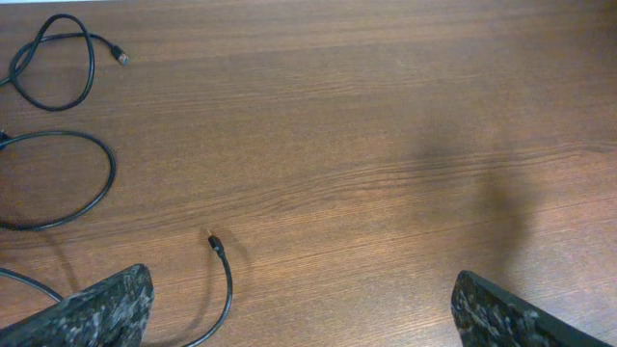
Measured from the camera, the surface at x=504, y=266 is 402mm away.
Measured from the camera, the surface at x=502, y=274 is 397mm away.
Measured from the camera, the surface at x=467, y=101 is 521mm away.
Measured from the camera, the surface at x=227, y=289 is 352mm away.
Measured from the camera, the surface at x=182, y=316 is 335mm away.
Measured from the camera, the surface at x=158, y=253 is 360mm away.
